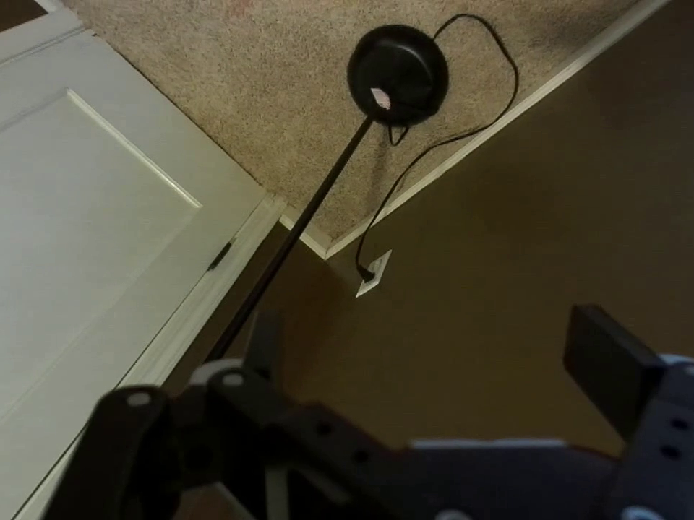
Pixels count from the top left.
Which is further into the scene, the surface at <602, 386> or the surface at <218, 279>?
surface at <218, 279>
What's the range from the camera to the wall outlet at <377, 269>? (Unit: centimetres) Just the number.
111.2
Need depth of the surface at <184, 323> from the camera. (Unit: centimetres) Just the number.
107.6
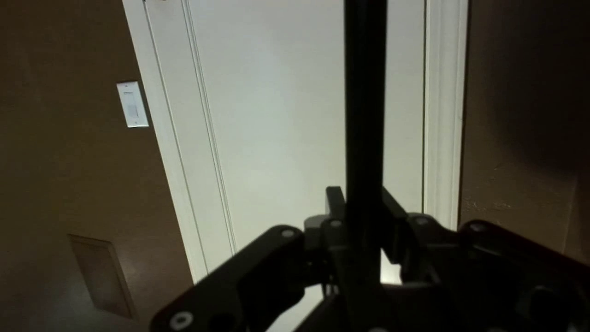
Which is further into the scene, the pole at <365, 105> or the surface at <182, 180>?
surface at <182, 180>
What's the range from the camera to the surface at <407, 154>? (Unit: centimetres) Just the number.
62.9
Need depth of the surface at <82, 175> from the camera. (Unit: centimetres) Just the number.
106.9
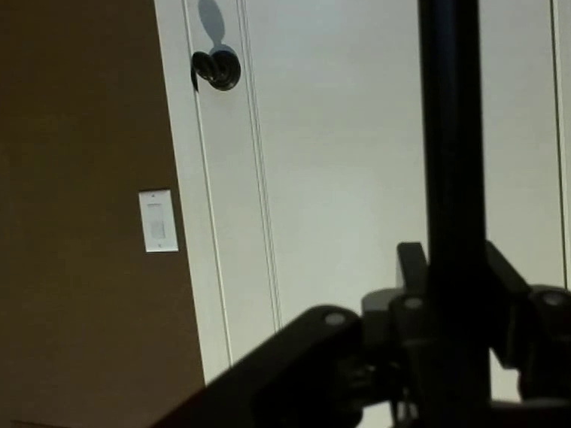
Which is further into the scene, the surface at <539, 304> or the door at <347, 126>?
door at <347, 126>
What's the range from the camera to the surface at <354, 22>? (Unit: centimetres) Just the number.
84.9
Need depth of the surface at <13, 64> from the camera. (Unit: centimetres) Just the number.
118.9
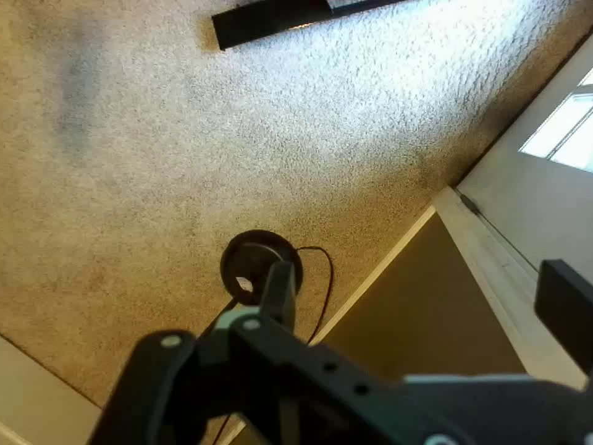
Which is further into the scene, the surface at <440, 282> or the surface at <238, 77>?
surface at <238, 77>
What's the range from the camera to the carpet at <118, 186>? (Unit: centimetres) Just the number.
116.9
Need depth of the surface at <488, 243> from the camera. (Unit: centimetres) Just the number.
68.5
